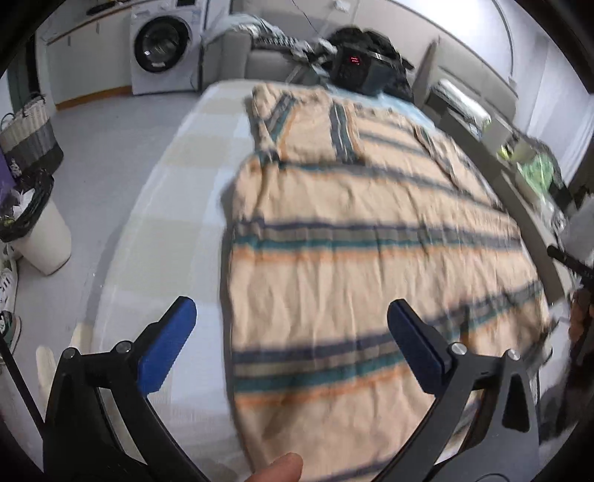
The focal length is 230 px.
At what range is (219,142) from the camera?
0.966 ft

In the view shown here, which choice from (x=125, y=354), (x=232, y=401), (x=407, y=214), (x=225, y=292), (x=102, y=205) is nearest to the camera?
(x=125, y=354)

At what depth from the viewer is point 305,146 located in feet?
0.968

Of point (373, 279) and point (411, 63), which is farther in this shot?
point (411, 63)

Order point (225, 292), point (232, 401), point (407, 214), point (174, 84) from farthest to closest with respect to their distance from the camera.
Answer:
1. point (174, 84)
2. point (407, 214)
3. point (225, 292)
4. point (232, 401)

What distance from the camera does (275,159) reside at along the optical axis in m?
0.259

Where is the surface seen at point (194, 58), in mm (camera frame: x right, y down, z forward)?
(-755, -1411, 1273)

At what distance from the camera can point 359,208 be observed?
0.252 m

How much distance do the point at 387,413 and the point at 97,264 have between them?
93.1 centimetres

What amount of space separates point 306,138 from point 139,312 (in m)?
0.305

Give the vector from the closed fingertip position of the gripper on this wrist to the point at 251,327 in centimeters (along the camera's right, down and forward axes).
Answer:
(-2.8, 3.0, 2.3)

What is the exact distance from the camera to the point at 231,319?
0.513 ft

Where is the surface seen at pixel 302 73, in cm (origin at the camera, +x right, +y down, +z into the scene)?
(8.9, -113.4, 129.6)

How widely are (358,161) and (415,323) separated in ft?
0.926

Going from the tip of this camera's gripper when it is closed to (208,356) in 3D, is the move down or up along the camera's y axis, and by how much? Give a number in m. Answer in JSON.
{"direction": "down", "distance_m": 0.051}

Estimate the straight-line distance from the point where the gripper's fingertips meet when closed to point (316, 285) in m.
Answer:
0.060

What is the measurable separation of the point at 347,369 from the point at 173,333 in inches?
5.08

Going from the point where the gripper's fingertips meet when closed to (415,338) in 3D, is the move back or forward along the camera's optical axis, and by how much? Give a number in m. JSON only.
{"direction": "back", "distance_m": 0.055}

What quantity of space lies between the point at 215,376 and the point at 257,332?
0.149 ft

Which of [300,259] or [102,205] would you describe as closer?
[300,259]

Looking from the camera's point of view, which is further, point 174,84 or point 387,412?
point 174,84

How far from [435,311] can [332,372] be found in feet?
0.422

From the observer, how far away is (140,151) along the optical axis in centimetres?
101.5

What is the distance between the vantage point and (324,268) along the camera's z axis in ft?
0.649

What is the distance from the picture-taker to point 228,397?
4.91 inches

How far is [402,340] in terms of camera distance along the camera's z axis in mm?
86

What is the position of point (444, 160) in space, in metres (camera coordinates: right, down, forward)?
(0.366, -0.179, 0.429)
